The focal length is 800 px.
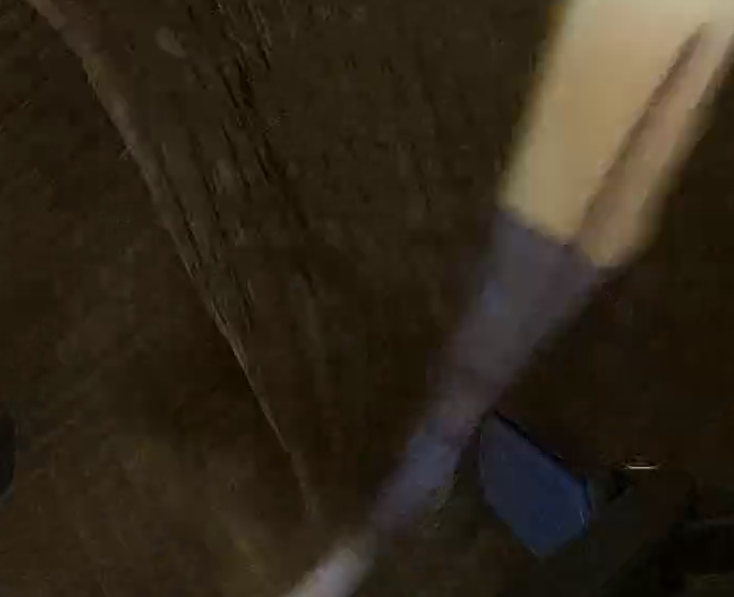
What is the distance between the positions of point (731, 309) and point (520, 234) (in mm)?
48

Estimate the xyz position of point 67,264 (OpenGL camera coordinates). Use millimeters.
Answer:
(-65, 7, -168)

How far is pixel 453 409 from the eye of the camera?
0.553 feet

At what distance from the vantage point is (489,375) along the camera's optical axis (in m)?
0.167

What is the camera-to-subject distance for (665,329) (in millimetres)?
158

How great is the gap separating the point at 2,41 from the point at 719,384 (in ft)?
0.559

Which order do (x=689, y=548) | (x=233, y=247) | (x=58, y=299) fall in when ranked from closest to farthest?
1. (x=689, y=548)
2. (x=233, y=247)
3. (x=58, y=299)

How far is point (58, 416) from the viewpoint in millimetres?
171

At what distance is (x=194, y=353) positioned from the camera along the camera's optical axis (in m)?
0.170

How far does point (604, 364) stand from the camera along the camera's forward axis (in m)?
0.161

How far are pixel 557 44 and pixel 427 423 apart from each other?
3.33 inches

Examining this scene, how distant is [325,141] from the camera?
150 mm

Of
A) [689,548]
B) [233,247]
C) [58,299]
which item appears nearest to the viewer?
[689,548]

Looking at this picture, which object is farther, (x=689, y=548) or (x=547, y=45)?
(x=547, y=45)

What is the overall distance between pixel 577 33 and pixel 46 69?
0.380ft

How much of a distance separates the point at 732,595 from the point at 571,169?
0.368 feet

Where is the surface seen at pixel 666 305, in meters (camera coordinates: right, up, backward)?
(0.062, -0.002, -0.159)

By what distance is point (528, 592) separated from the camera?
72mm

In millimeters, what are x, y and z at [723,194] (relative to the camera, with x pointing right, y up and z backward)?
(75, 20, -156)

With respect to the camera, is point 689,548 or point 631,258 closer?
point 689,548

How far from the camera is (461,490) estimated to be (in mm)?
167

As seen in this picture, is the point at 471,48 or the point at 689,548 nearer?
the point at 689,548

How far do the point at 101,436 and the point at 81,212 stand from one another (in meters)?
0.051
